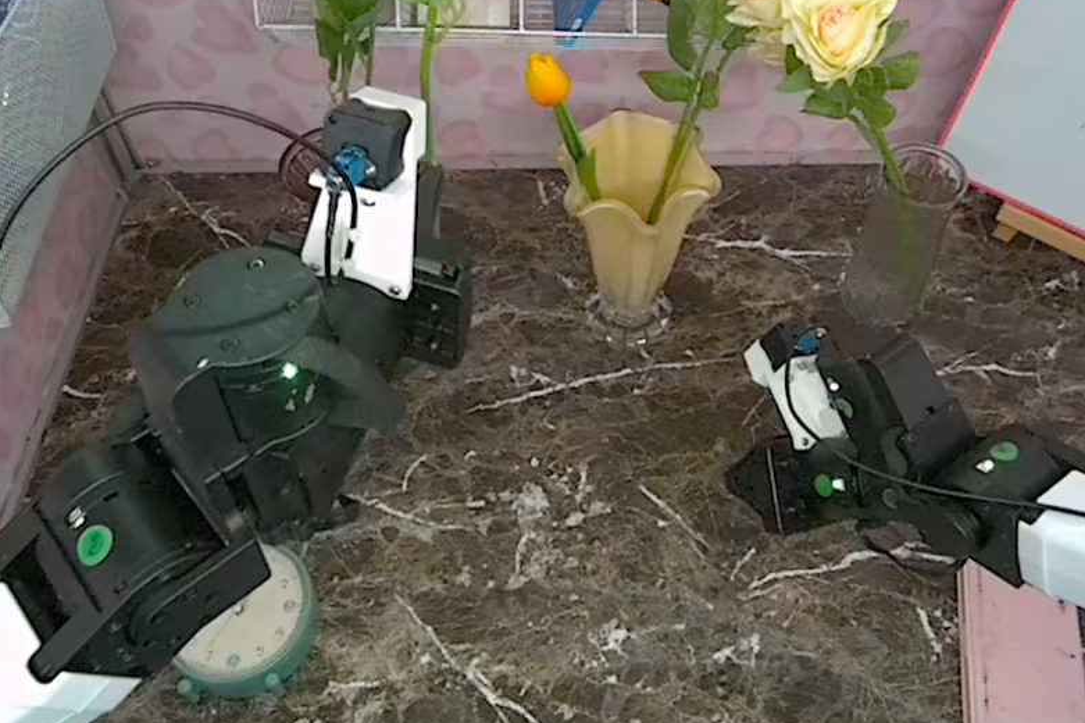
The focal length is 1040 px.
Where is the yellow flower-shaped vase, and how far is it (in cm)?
(630, 248), 94.0 cm
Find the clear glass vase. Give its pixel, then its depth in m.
(920, 181), 1.002 m
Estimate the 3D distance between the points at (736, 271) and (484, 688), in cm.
50.2
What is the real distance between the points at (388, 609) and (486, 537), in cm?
10.5
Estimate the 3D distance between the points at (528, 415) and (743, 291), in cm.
27.4
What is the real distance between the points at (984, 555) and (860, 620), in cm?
32.0
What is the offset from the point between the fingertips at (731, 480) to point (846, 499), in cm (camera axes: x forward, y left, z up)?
-13.1, -5.7, 1.6
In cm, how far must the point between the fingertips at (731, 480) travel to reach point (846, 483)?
14.8
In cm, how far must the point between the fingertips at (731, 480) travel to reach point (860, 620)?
18.5
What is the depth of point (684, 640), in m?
0.88
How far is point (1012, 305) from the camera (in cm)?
110.5
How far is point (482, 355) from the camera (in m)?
1.07
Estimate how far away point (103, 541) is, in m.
0.40
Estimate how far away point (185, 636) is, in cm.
41.0
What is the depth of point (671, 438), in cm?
99.7
